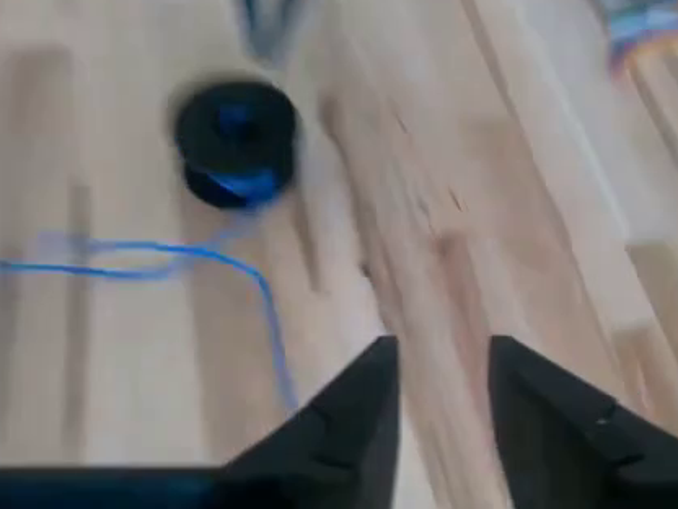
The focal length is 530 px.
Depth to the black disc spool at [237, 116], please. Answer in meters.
0.285 meters

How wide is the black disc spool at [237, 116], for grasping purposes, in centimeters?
5.9 centimeters

